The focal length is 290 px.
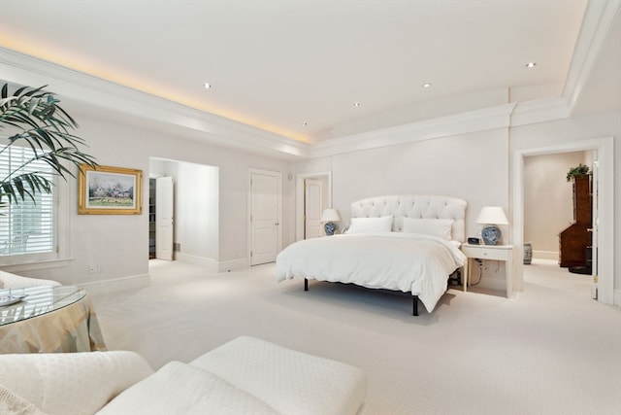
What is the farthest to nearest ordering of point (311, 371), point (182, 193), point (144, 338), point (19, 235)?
point (182, 193) → point (19, 235) → point (144, 338) → point (311, 371)

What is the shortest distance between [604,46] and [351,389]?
3121 mm

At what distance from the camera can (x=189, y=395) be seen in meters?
0.87

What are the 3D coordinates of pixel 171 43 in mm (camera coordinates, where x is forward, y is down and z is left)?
(3062, -1731, 1470)

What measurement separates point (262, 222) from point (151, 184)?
336 cm

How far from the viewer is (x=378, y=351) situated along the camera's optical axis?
2.37m

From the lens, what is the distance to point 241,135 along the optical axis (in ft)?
17.3

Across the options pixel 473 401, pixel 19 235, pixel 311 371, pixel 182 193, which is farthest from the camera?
pixel 182 193

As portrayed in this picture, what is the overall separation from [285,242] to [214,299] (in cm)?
329

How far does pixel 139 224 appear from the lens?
4496 millimetres

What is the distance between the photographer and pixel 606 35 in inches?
84.6

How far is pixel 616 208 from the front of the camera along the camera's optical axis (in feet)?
11.8

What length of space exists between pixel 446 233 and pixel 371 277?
1.87 meters

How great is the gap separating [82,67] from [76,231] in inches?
81.8

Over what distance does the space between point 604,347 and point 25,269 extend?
5.94m

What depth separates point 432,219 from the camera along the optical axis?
15.6ft

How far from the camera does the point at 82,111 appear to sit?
144 inches

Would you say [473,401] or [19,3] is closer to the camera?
[473,401]

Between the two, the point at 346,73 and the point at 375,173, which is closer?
the point at 346,73

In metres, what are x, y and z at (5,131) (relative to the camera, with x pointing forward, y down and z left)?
(3.29, -0.86, 3.46)

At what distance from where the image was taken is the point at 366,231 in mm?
5066

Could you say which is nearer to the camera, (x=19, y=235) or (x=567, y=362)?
(x=567, y=362)

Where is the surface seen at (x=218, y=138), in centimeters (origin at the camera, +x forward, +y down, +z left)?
(501, -119, 158)
